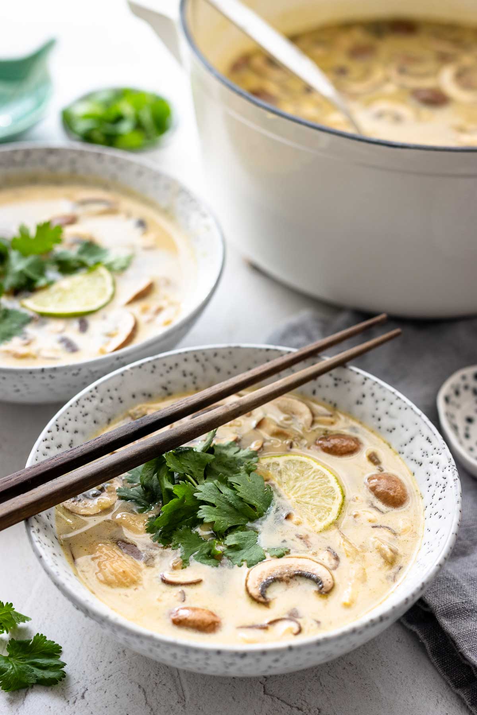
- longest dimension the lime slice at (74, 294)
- Approximately 48 mm.
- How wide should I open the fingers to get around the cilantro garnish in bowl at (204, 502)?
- Approximately 55 mm.
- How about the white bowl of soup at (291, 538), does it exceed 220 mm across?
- No.
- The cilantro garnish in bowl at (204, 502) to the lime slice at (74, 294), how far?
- Approximately 175 mm.
